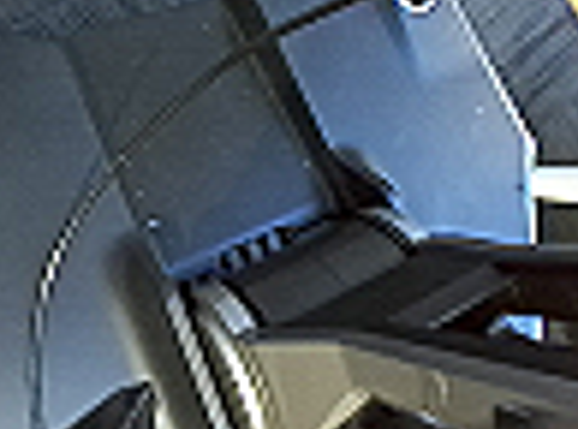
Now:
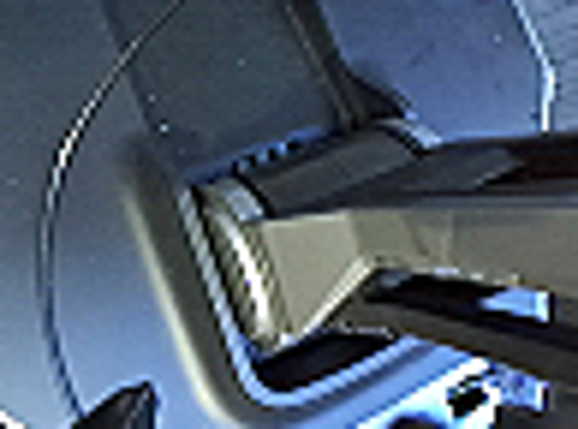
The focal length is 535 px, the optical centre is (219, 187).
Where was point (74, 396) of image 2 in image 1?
out of view
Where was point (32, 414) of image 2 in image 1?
out of view
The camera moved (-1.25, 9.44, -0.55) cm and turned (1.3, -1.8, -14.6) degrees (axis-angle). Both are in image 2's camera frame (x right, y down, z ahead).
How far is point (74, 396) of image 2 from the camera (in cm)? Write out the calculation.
In image 1: out of view, so can't triangulate
Depth by eye ≈ 37.5 cm
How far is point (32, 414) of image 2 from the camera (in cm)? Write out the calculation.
In image 1: out of view, so can't triangulate
Depth by eye ≈ 36.6 cm
